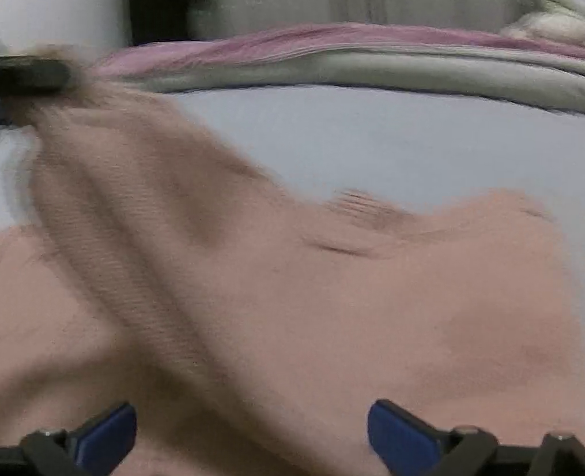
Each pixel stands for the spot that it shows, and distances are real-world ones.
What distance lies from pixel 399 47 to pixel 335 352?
2.446ft

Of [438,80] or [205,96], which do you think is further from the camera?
[205,96]

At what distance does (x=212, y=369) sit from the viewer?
13.9 cm

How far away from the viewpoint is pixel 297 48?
854mm

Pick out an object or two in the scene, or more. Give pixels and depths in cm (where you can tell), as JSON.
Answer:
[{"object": "pink knitted sweater", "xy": [306, 291]}, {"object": "pale blue bed sheet", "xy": [421, 141], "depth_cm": 51.5}, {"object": "sleeve", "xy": [110, 210]}]

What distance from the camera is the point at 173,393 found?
0.186 m

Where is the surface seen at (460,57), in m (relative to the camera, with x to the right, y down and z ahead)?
(0.314, -0.346, 0.709)

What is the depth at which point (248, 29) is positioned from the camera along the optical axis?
2.290 m

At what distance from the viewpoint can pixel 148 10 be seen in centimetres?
218.9

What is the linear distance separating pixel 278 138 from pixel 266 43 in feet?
1.511

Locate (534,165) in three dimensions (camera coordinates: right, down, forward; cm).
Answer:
(27.9, -9.3, 43.4)

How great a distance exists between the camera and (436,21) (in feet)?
6.247

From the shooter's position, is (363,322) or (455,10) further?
(455,10)

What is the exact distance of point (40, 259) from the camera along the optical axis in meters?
0.318

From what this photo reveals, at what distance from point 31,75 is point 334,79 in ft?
2.496

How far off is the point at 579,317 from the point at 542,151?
33.4 centimetres

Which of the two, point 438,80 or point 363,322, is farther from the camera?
point 438,80

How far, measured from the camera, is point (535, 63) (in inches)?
25.82
